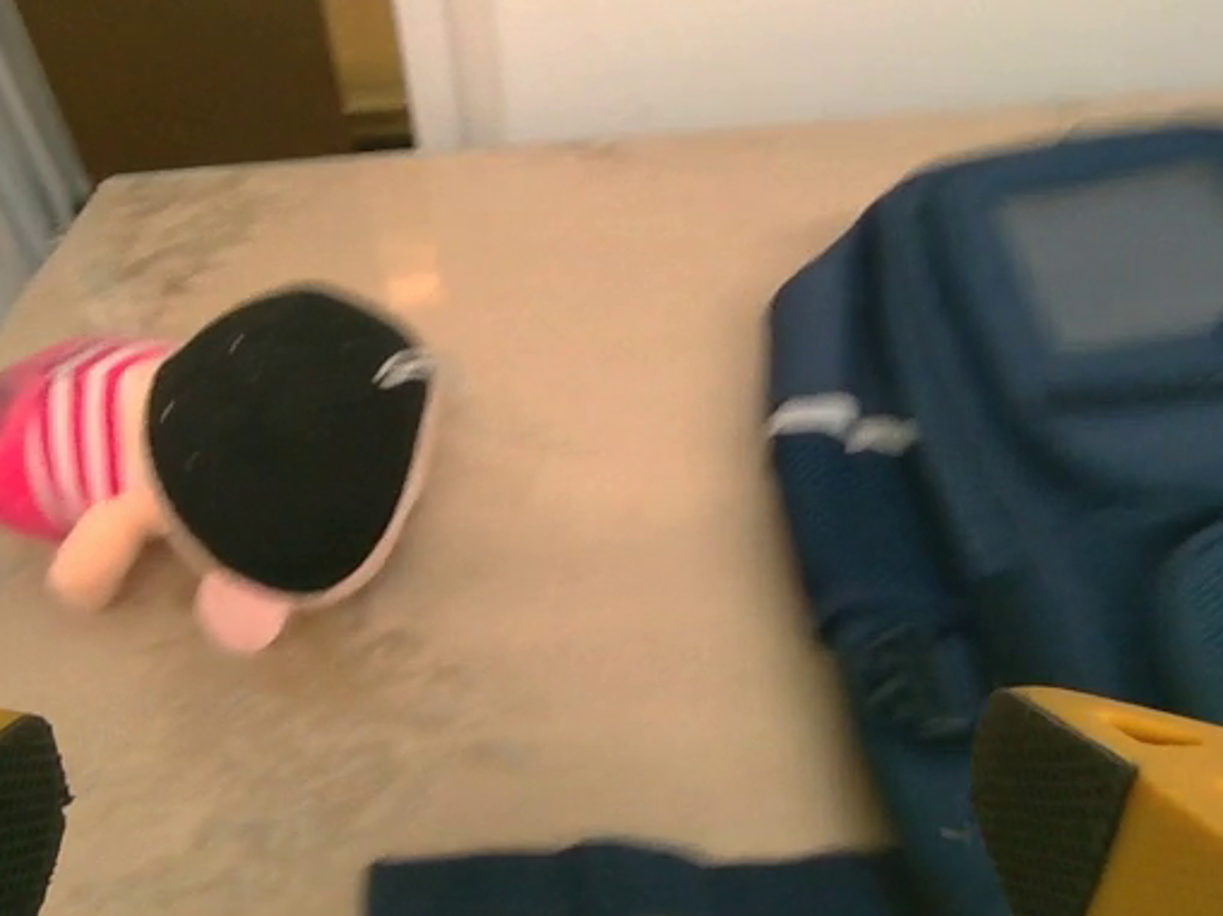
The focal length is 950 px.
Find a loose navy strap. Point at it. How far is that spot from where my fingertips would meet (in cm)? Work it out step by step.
Where the fingertips would meet: at (520, 753), depth ≈ 9.3 cm
Loose navy strap: at (630, 893), depth ≈ 23.6 cm
Ahead = object depth - fingertip depth = 23.6 - 9.3 = 14.3 cm
Right of the fingertips ≈ 3.1 cm
Down from the fingertips ≈ 8.9 cm
Distance = √(ahead² + right² + down²) = √(14.3² + 3.1² + 8.9²) = 17.1 cm
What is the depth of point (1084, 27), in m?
0.554
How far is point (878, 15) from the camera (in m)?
0.557
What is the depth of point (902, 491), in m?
0.281
